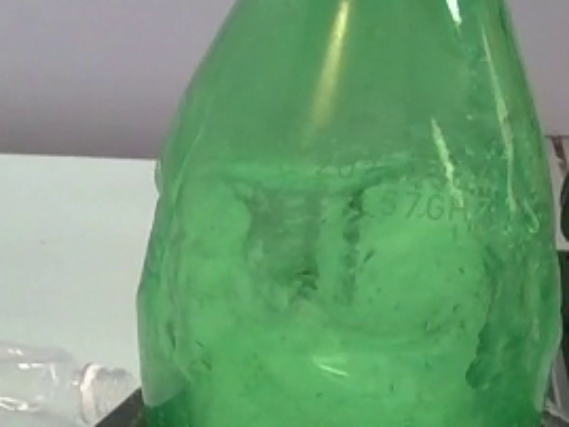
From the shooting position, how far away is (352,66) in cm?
9.0

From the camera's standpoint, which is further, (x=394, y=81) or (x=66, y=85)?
(x=66, y=85)

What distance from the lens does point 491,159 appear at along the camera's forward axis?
0.303 ft

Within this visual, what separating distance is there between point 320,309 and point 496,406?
2.8 centimetres

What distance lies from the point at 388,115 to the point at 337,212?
0.012 m

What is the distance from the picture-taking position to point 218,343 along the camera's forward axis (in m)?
0.099

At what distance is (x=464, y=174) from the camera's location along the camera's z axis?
3.59 inches

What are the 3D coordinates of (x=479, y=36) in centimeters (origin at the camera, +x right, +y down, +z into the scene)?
(2.2, -1.9, 9.2)

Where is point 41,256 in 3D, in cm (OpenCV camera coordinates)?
(-17.8, 3.3, 62.6)

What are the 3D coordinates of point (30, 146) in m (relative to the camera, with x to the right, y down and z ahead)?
(-0.251, -0.064, 0.856)

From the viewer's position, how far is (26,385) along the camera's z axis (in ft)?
1.442

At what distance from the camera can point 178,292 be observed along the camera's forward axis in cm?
10.1

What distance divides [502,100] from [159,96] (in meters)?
0.735

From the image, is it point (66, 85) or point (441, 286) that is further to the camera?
point (66, 85)

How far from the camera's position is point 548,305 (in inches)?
4.13

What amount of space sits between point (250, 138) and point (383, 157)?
1.5 cm

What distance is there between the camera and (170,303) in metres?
0.103

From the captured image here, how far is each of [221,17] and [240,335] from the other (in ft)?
2.275

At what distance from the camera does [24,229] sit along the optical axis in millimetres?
664

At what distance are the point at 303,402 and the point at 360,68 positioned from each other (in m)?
0.039

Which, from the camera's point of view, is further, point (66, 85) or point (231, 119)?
point (66, 85)
